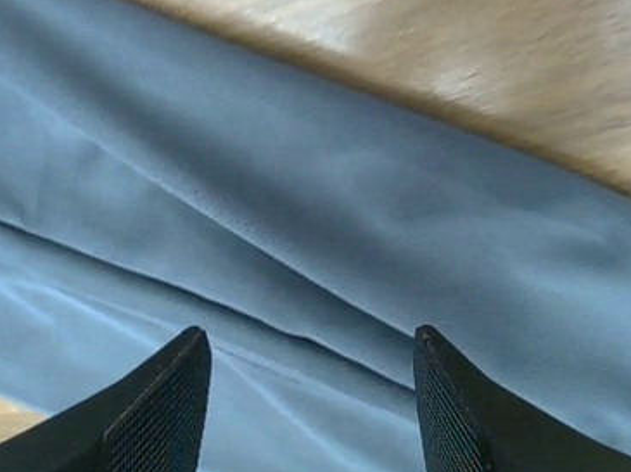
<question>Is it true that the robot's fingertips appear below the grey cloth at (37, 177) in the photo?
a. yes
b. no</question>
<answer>a.</answer>
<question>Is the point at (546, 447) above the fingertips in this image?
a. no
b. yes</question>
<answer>a.</answer>
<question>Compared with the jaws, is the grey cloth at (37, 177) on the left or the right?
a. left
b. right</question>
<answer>a.</answer>
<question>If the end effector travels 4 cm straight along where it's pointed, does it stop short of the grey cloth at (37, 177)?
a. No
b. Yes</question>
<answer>b.</answer>
